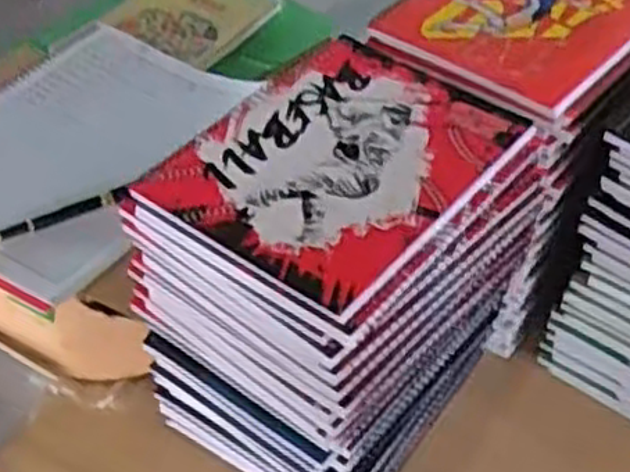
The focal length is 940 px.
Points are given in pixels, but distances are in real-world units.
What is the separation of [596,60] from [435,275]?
216 millimetres

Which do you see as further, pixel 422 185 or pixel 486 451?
pixel 486 451

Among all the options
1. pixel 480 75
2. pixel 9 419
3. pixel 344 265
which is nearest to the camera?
pixel 344 265

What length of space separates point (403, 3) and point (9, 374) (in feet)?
1.317

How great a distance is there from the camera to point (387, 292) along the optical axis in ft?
1.563

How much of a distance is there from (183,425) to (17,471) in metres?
0.117

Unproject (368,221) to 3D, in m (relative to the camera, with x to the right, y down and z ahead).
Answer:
(0.029, -0.008, 0.508)

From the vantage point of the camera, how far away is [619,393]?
2.300 feet

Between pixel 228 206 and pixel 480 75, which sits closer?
pixel 228 206

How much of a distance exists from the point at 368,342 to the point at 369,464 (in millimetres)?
151

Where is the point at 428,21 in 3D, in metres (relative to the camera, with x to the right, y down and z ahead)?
(0.079, -0.151, 0.659)

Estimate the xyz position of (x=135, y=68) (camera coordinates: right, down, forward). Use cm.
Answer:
(-16.5, -15.4, 85.9)

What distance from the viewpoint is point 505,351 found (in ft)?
2.448

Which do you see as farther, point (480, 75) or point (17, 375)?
point (17, 375)

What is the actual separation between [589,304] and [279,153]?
0.269m

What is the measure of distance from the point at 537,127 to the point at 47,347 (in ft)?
1.305

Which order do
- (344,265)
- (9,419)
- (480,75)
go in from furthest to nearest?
(9,419), (480,75), (344,265)

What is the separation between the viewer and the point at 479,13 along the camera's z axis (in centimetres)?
66.6

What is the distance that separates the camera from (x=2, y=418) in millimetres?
674

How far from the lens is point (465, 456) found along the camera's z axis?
0.697 m

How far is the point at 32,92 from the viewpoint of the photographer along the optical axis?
0.827 meters

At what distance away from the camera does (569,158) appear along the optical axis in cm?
63.7

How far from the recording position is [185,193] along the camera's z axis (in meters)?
0.515
